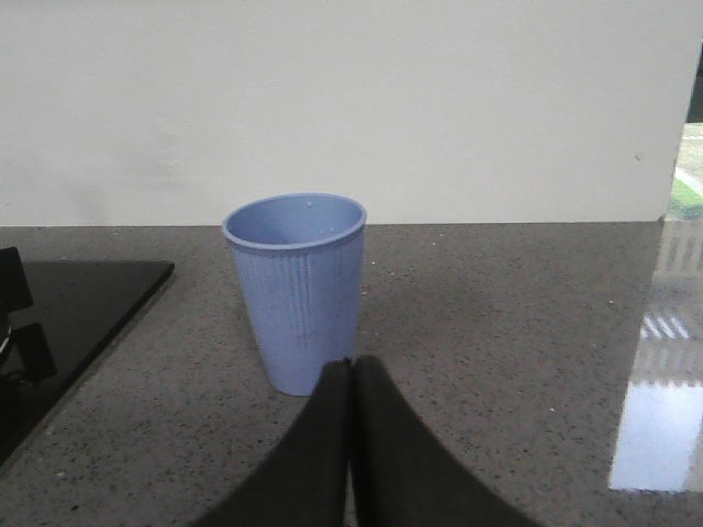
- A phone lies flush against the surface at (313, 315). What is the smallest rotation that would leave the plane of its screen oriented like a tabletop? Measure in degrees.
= 83
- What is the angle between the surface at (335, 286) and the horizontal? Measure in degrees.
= 82
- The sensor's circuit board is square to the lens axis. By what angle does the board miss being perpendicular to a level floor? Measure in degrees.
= 27
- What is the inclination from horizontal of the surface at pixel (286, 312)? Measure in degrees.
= 83
